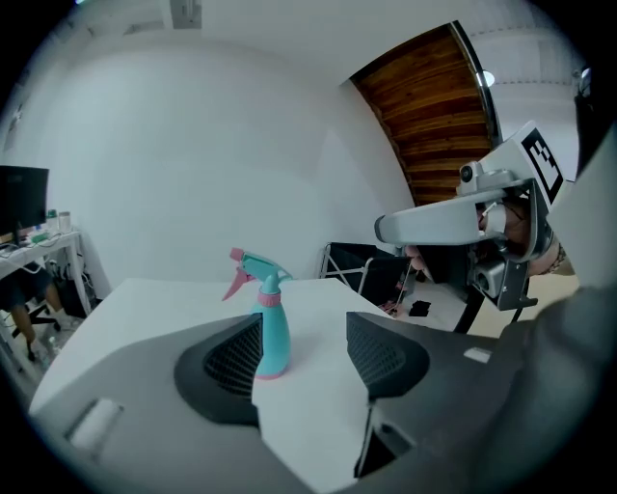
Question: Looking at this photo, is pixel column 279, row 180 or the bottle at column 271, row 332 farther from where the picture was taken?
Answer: pixel column 279, row 180

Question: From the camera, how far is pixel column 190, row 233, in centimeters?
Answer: around 82.3 cm

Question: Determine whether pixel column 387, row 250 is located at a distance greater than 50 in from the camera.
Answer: yes

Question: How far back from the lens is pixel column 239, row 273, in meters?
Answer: around 0.165 m

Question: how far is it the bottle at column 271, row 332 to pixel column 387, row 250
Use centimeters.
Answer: around 207.2 cm

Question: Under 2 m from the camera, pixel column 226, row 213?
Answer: yes

